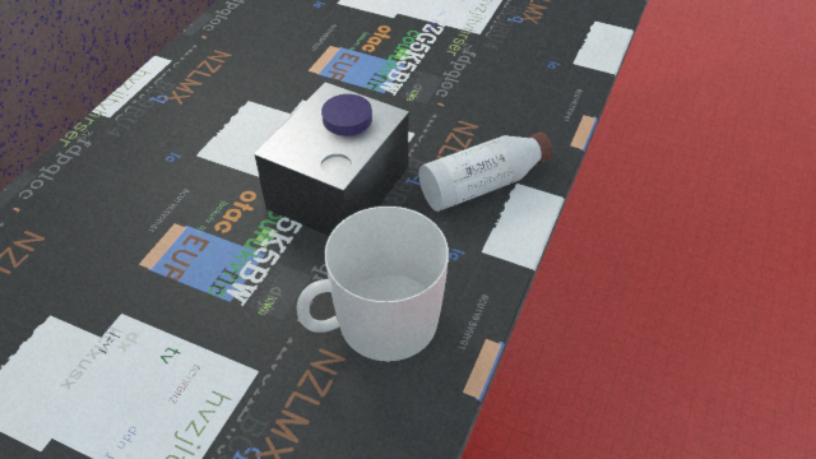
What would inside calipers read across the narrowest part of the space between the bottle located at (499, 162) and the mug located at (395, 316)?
Around 8.1 centimeters.
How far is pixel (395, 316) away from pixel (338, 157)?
Around 18.8 centimeters.
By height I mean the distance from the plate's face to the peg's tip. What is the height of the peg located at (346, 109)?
Around 1.2 centimeters.
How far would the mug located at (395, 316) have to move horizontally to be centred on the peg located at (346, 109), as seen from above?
Around 18.7 centimeters.
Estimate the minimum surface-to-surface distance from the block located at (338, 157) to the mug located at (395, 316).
Around 4.6 centimeters.
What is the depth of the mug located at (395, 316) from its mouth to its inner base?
Around 8.8 centimeters.
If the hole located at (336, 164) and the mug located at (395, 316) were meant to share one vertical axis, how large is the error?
Around 12.8 centimeters.
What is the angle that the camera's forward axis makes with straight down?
Around 41°.
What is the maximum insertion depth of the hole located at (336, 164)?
Around 0.4 centimeters.
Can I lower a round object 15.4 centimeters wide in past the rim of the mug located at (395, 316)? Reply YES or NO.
NO.
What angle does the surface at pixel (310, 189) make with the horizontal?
Around 90°.
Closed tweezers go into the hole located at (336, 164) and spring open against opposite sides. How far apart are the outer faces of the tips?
Around 2.9 centimeters.
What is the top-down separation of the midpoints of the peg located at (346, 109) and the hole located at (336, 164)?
Around 6.4 centimeters.
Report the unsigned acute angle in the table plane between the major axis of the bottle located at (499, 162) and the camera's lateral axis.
Around 27°.
